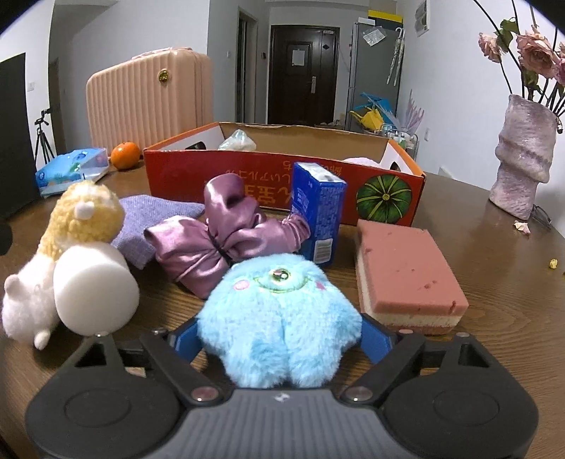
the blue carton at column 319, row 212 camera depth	188mm.
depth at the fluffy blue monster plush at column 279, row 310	122mm.
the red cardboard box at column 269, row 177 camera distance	266mm.
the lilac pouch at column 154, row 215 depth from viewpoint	213mm.
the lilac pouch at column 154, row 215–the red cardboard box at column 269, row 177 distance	122mm.
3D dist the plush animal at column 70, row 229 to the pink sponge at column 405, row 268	226mm.
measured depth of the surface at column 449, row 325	154mm.
